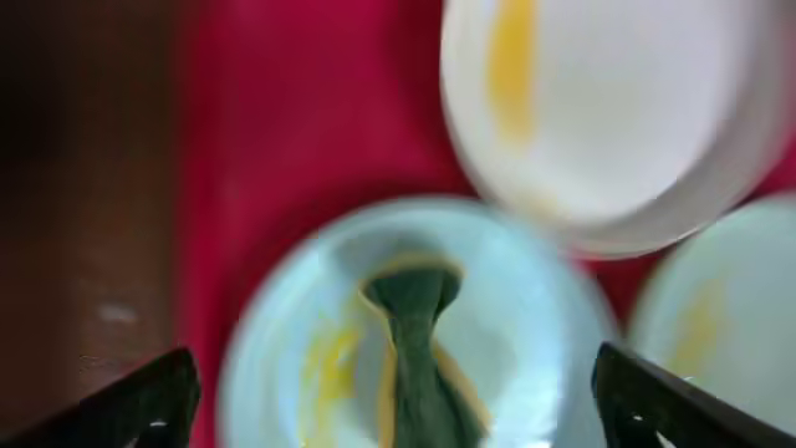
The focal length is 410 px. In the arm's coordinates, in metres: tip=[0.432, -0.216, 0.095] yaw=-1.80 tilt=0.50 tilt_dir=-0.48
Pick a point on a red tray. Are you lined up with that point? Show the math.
Red tray: pixel (314, 132)
Going straight down, the gripper lands at: (370, 306)
Error right in the picture ~ -0.027 m
Error up in the picture ~ 0.081 m
Picture right, in the arm's axes = (cos(yaw), sin(yaw)) = (cos(-1.80), sin(-1.80)) = (-0.227, -0.974)
Picture up, in the arm's axes = (-sin(yaw), cos(yaw)) = (0.974, -0.227)
Move = error right * picture right + error up * picture up = -0.027 * (-0.227, -0.974) + 0.081 * (0.974, -0.227) = (0.085, 0.008) m
New position = tip + move = (0.432, -0.216) + (0.085, 0.008) = (0.517, -0.208) m
Length of the move = sqrt(0.085**2 + 0.008**2) = 0.085 m
Lined up (within 0.02 m)? 0.085 >= 0.02, so no
